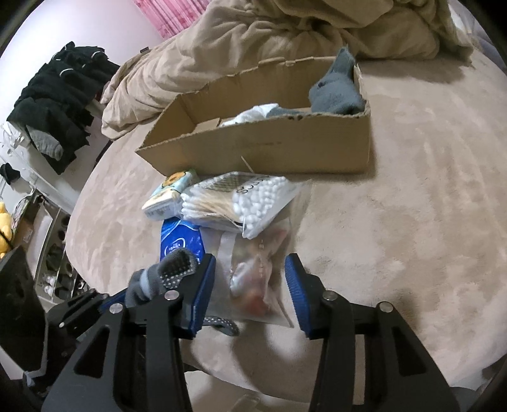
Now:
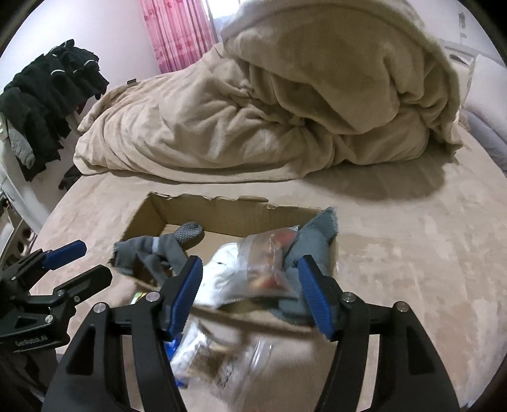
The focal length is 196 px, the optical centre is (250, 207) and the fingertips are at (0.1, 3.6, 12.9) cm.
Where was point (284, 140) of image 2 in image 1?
[296, 41]
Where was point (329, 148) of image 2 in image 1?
[338, 40]
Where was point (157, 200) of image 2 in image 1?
[185, 99]
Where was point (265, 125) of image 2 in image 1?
[276, 32]
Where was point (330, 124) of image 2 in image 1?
[332, 20]
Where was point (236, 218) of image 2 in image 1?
[261, 88]
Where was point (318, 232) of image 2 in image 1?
[338, 72]
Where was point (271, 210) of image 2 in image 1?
[290, 68]
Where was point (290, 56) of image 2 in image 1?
out of view
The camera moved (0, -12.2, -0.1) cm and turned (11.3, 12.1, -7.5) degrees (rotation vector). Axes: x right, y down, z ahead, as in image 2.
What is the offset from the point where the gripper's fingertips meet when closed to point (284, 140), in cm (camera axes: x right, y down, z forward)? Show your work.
Match in image 1: (296, 41)
Lens distortion: too large to triangulate
Depth by eye ≈ 32.6 cm
Right of the camera ≈ 6.0 cm
Down from the camera ≈ -11.8 cm
Offset = (right, down, depth) − fingertips = (6.0, -11.8, 32.6) − (0.1, 3.6, 12.9) = (5.9, -15.4, 19.7) cm
Would the fingertips close on that exact spot? no
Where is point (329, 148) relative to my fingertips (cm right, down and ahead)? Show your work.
Match in image 1: (338, 40)
Lens distortion: too large to triangulate
Depth by eye ≈ 30.6 cm
Right of the camera ≈ 13.5 cm
Down from the camera ≈ -10.2 cm
Offset = (right, down, depth) − fingertips = (13.5, -10.2, 30.6) − (0.1, 3.6, 12.9) = (13.4, -13.8, 17.7) cm
Would the fingertips close on that exact spot? no
